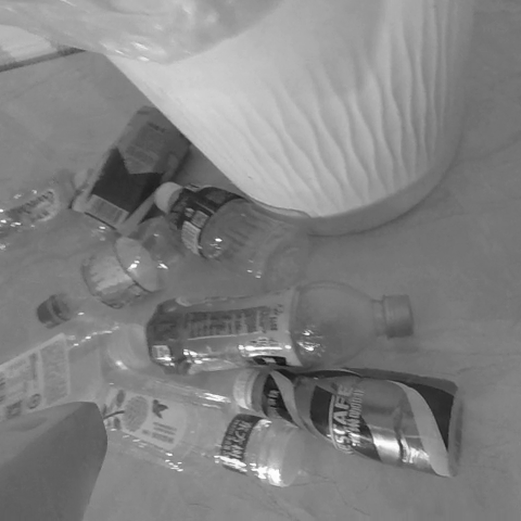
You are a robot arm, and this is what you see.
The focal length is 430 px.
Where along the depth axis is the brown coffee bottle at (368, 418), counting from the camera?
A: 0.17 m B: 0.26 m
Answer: B
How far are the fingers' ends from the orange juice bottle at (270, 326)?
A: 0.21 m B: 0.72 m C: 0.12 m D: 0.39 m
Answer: A
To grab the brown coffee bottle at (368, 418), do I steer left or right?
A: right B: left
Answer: A
